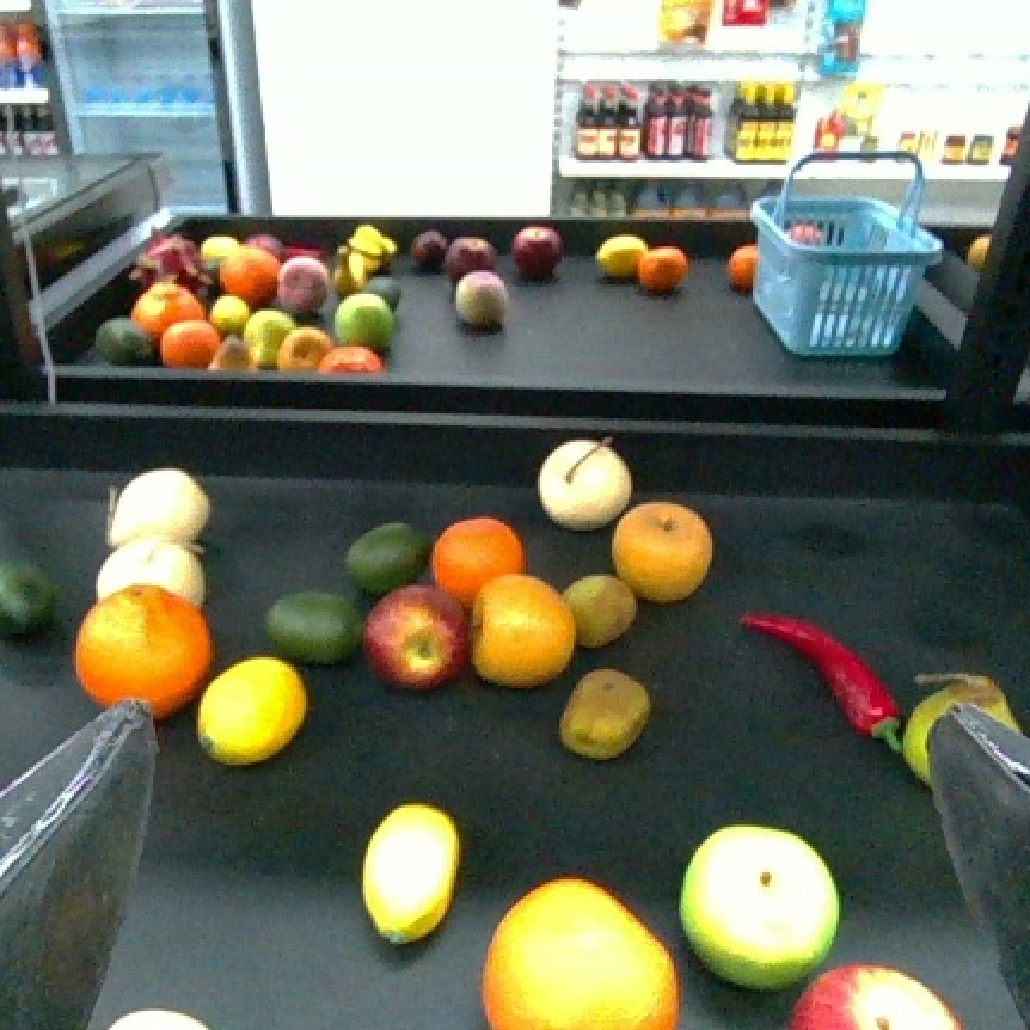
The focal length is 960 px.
Going straight from the yellow lemon at 252,710 to the red chili at 851,679 covers 44.1 centimetres.
Width-wise, the yellow lemon at 252,710 comes in at 7.3 centimetres.
The orange at 581,985 sits 44.9 centimetres from the camera.
